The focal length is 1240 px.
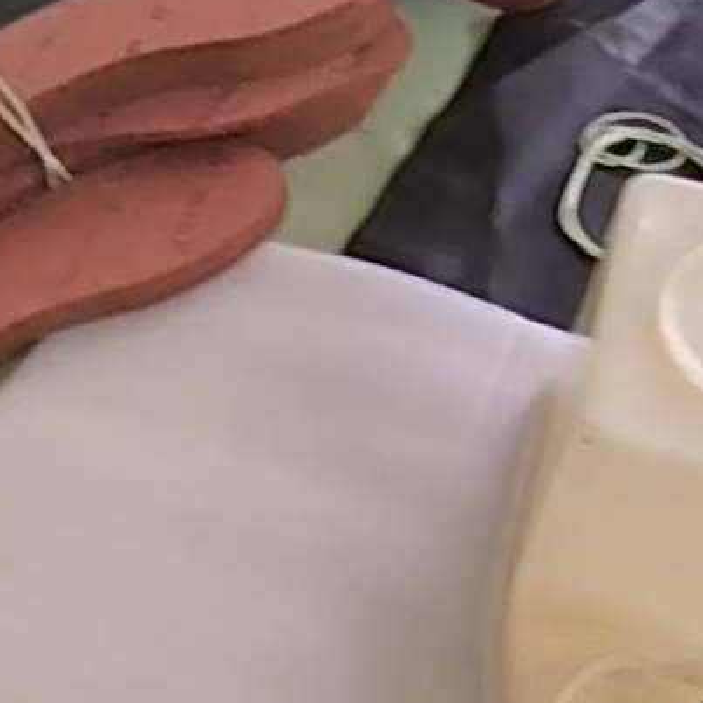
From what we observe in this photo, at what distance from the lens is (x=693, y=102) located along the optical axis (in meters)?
0.614

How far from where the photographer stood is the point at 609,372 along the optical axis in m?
0.329

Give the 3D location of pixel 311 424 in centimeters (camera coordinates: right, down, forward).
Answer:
(-1.5, 2.8, 46.0)

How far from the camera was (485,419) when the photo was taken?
46.4 centimetres

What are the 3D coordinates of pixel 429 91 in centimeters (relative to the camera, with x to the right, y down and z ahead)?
(3.6, -12.0, 59.2)

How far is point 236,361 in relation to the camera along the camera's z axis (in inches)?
18.61

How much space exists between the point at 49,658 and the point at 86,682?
0.58 inches

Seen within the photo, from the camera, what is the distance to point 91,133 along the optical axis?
514 mm

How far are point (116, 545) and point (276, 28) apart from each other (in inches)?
9.20

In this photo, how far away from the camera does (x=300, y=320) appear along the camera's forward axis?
48.8 centimetres

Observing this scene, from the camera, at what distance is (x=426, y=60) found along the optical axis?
0.606m

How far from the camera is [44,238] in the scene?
1.635 ft

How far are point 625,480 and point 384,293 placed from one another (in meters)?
0.194

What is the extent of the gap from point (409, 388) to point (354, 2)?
18.0 cm

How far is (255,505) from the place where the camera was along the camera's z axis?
434 millimetres

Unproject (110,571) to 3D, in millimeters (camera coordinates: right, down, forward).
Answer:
(-80, 74, 407)
